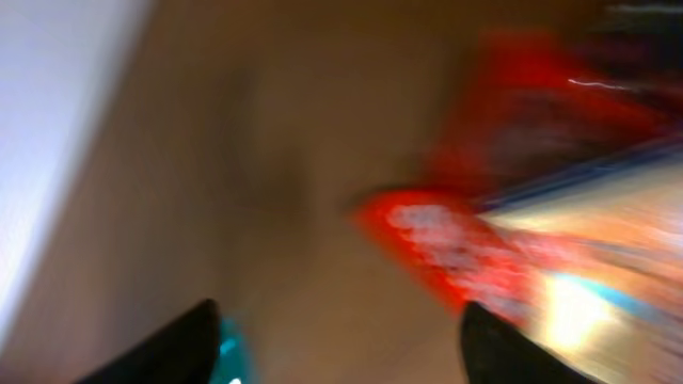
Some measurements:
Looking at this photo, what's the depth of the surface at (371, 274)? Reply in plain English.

The depth of the surface at (371, 274) is 26.3 cm.

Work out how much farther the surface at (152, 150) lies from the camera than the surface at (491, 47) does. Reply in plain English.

The range offset of the surface at (152, 150) beyond the surface at (491, 47) is 12.3 cm.

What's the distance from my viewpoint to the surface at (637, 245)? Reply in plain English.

Relative to the camera, the surface at (637, 245) sits at a depth of 18.9 cm.

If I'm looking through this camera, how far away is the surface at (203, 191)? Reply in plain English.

In camera coordinates, the surface at (203, 191) has a depth of 32.3 cm.

